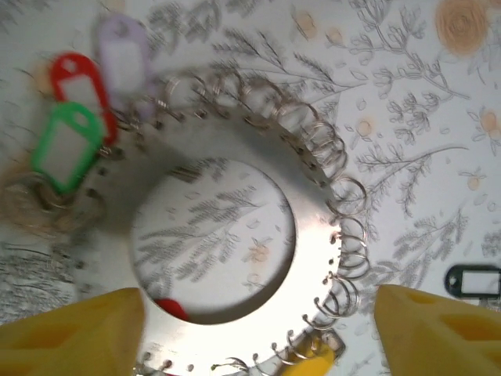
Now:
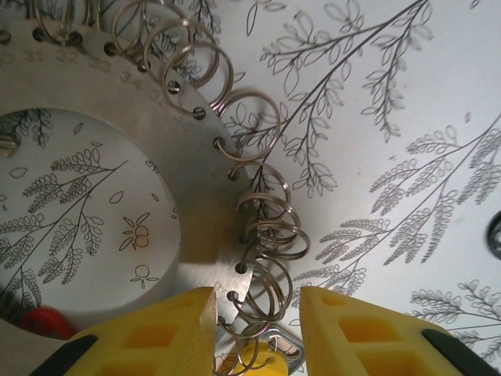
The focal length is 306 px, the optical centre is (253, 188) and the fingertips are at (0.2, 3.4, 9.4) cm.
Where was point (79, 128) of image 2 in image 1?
[245, 176]
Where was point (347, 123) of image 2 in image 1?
[389, 205]
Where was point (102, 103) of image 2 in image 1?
[268, 164]
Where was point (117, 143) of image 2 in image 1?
[266, 191]
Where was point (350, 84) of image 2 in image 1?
[393, 186]
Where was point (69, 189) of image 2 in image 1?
[224, 213]
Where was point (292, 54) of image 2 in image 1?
[370, 164]
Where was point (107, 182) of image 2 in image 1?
[251, 214]
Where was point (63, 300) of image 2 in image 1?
[187, 294]
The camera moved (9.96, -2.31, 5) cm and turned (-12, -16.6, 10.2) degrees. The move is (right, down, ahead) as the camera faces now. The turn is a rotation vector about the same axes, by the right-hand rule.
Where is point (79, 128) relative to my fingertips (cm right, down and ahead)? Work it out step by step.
Same point in image 1: (245, 176)
Lens distortion: small
With the camera's turn undone = (245, 176) rotated by (12, 16.6, -10.2) degrees = (328, 102)
Shift in x = 328 - 79 = 249 px
Pixels from centre = 328 - 253 = 75 px
Depth = (focal length × move right - pixels from centre × move ahead) / shift = (306 × 9.96 - 75 × 5) / 249 = (3047.76 - 375) / 249 = 2672.76 / 249 = 10.7 cm
Right of the camera = (x - centre x) × depth / focal length = (79 - 253) × 10.7 / 306 = -6.1 cm
Down from the camera = (y - centre y) × depth / focal length = (128 - 188) × 10.7 / 306 = -2.1 cm
Offset = (right, down, depth) - fingertips = (-6.1, -2.1, 10.7) - (0.2, 3.4, 9.4) = (-6.3, -5.5, 1.3) cm
Between the fingers? no
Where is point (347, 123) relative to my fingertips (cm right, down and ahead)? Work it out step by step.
Same point in image 1: (389, 205)
Lens distortion: small
With the camera's turn undone = (389, 205) rotated by (12, 16.6, -10.2) degrees = (514, 98)
Shift in x = 514 - 347 = 167 px
Pixels from centre = 514 - 253 = 261 px
Depth = (focal length × move right - pixels from centre × move ahead) / shift = (306 × 9.96 - 261 × 5) / 167 = (3047.76 - 1305) / 167 = 1742.76 / 167 = 10.4 cm
Right of the camera = (x - centre x) × depth / focal length = (347 - 253) × 10.4 / 306 = 3.2 cm
Down from the camera = (y - centre y) × depth / focal length = (123 - 188) × 10.4 / 306 = -2.2 cm
Offset = (right, down, depth) - fingertips = (3.2, -2.2, 10.4) - (0.2, 3.4, 9.4) = (3.0, -5.6, 1.0) cm
Between the fingers? no
